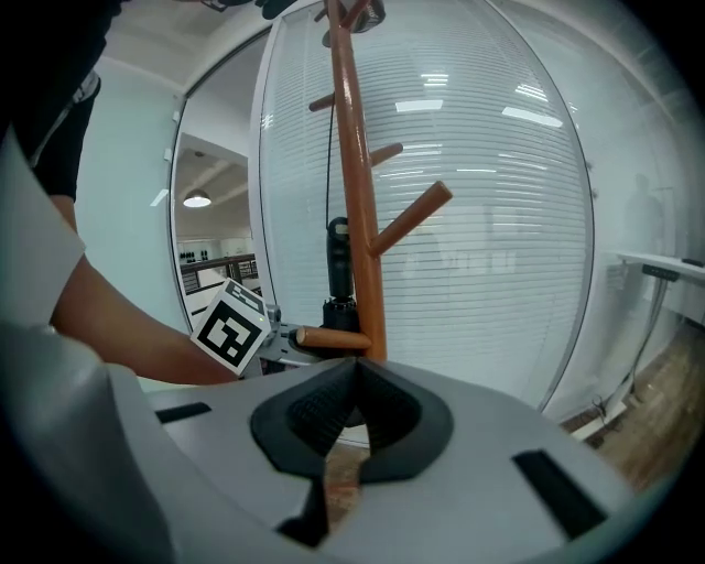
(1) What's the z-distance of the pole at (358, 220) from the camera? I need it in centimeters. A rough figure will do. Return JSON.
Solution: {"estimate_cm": 17}
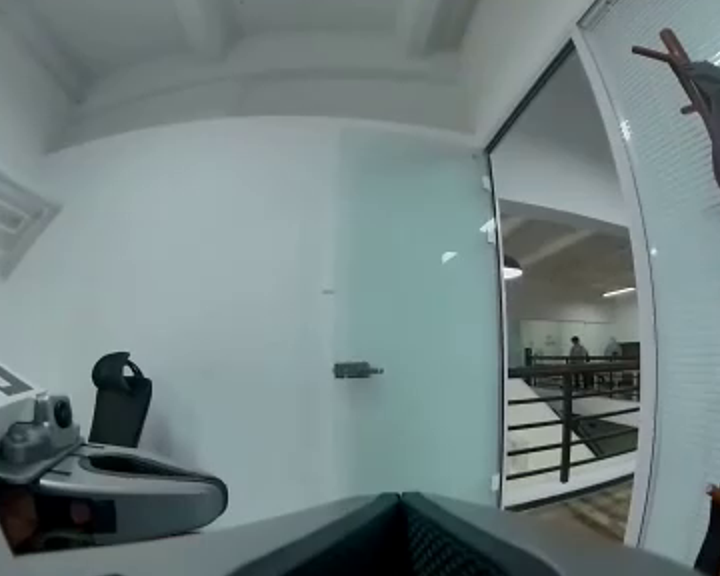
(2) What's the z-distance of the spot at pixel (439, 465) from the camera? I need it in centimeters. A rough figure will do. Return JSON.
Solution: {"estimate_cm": 130}
